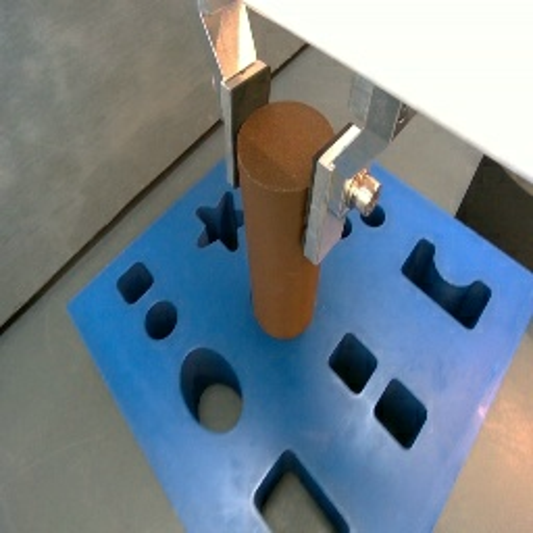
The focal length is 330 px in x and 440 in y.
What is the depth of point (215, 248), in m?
0.24
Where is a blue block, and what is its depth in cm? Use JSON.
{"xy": [363, 419], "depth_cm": 18.0}
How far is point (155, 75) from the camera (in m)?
0.34
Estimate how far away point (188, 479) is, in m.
0.17
